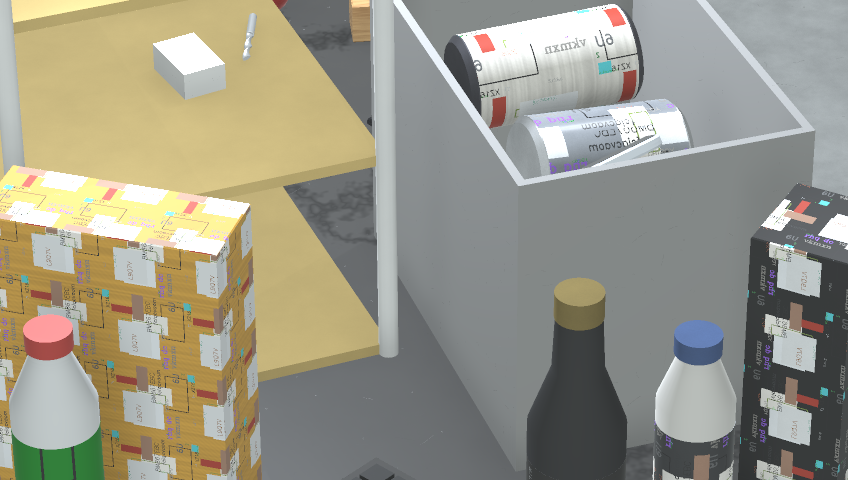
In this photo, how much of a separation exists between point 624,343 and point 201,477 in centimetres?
28.7

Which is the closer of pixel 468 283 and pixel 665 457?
pixel 665 457

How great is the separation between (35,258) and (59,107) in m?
0.24

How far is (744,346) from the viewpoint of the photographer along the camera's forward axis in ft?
7.38

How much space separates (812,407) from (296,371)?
0.38 m

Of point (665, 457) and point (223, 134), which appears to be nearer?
point (665, 457)

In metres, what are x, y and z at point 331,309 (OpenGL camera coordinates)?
(-0.064, -0.048, -2.388)

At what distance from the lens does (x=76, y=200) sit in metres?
2.11

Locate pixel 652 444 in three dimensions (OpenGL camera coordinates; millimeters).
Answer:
(151, -135, -2267)

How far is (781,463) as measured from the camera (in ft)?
7.16

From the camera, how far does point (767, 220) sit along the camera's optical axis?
6.960 feet

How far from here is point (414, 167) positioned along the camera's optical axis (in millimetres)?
2344

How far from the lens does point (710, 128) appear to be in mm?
2338

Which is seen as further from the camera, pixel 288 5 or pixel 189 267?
pixel 288 5

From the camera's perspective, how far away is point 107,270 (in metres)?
2.09

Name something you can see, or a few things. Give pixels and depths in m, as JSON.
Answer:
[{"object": "can", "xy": [548, 64], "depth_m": 2.279}]

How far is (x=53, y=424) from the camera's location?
2.08m

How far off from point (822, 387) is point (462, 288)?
0.27 m
